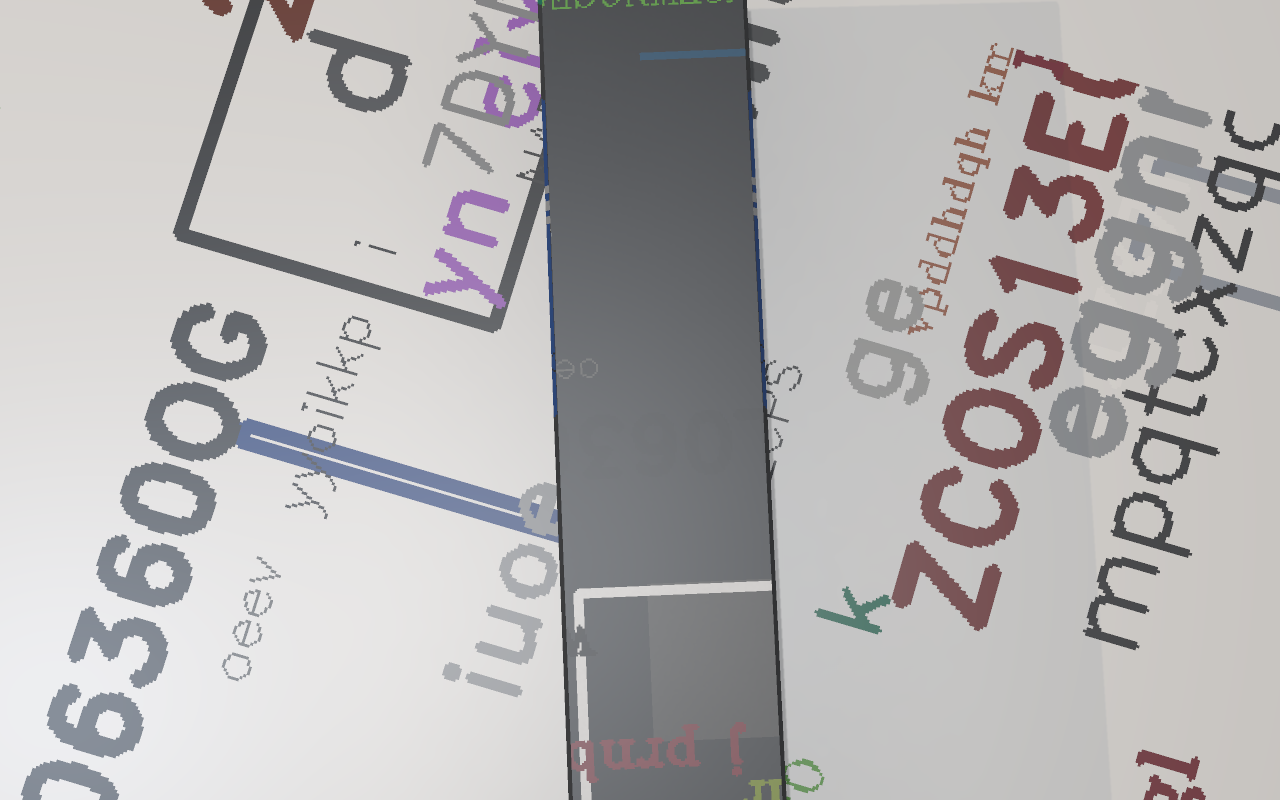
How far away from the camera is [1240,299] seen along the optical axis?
0.71 metres

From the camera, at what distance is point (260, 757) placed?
2.281ft

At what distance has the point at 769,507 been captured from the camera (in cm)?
66.1

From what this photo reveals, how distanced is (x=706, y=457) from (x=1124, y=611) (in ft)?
0.31

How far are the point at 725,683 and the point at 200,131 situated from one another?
0.524 ft

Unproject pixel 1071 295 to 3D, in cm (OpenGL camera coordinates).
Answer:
(8.5, 2.1, -71.2)

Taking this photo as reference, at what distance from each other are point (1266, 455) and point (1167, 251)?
0.147ft

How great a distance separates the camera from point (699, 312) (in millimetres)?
667

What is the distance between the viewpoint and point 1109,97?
0.72 metres

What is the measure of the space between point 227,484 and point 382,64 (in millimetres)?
90

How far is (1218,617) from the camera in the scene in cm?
70.1

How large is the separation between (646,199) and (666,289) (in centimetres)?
1.7

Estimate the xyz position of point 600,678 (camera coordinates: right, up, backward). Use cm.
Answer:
(-0.7, -5.0, -65.5)

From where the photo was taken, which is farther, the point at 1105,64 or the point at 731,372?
the point at 1105,64

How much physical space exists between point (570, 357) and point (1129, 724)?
132mm

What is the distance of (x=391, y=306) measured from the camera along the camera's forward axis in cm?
71.2

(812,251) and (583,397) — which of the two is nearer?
(583,397)

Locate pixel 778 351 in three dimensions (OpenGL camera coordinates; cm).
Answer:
(2.7, 1.0, -71.0)

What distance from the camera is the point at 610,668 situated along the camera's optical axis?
2.149ft

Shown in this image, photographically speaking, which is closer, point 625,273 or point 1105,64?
point 625,273

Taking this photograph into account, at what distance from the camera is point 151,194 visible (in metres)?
0.72
